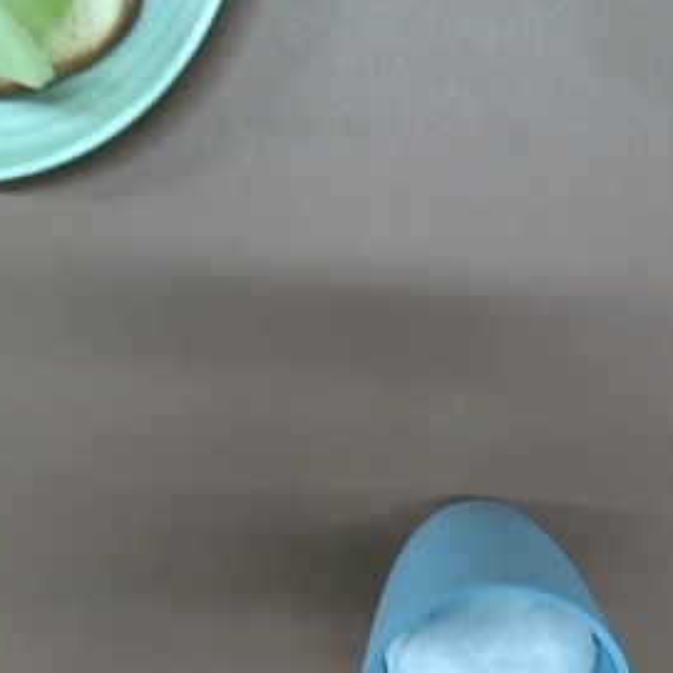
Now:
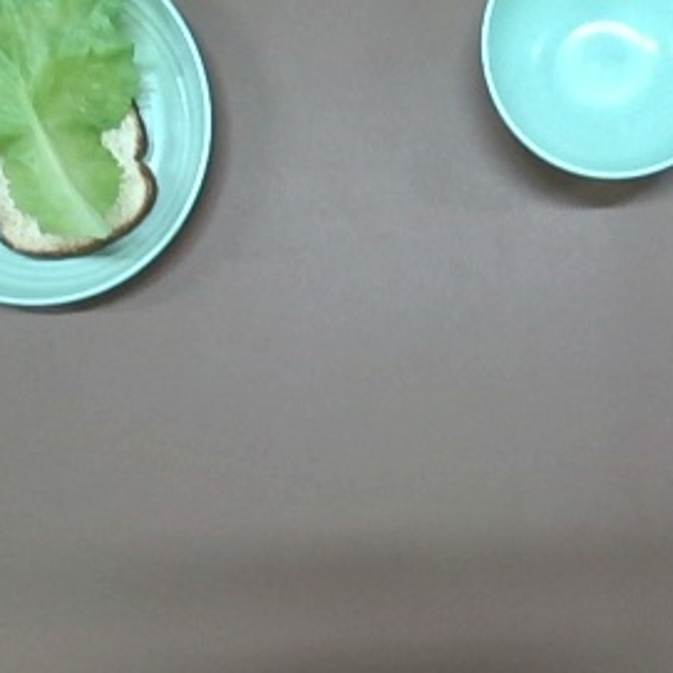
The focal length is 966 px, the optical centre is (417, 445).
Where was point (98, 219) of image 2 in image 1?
[28, 47]
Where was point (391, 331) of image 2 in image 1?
[509, 284]
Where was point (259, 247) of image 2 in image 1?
[310, 118]
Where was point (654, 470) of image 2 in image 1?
out of view
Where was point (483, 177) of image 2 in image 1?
out of view
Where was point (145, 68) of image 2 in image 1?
out of view
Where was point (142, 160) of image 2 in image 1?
out of view
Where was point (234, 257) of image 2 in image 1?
[266, 130]
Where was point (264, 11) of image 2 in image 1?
out of view
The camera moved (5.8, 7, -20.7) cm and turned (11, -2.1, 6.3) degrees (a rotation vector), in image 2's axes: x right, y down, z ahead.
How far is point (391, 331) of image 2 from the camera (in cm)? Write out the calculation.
Same point in image 1: (509, 284)
Lens distortion: small
With the camera's turn undone = (509, 284) rotated by (-11, 2.1, -6.3) degrees = (535, 459)
Shift in x = 535 - 391 = 144 px
Pixels from centre = 535 - 417 = 118 px
Depth = (focal length × move right - pixels from centre × move ahead) / shift = (966 × 5.8 - 118 × (-20.7)) / 144 = (5602.8 - (-2442.6)) / 144 = 8045.4 / 144 = 55.9 cm
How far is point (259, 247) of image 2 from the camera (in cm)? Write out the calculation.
Same point in image 1: (310, 118)
Lens distortion: small
With the camera's turn undone = (310, 118) rotated by (-11, 2.1, -6.3) degrees = (326, 326)
Shift in y = 326 - 247 = 79 px
Pixels from centre = 326 - 445 = -119 px
Depth = (focal length × move down - pixels from centre × move ahead) / shift = (966 × 7 - (-119) × (-20.7)) / 79 = (6762 - 2463.3) / 79 = 4298.7 / 79 = 54.4 cm
